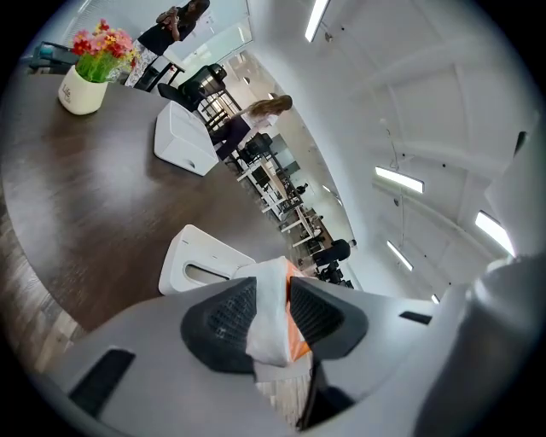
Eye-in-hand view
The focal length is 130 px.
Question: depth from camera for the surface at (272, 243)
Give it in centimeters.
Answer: The surface at (272, 243) sits about 70.4 centimeters away.

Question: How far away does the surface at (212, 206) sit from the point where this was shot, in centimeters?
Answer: About 40.6 centimeters.

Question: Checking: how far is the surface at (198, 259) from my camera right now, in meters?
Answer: Depth: 0.213 meters.

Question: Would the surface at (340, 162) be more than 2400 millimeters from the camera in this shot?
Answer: yes

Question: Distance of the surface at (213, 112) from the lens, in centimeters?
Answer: The surface at (213, 112) sits about 281.4 centimeters away.

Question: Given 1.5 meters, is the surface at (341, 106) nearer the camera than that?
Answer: no

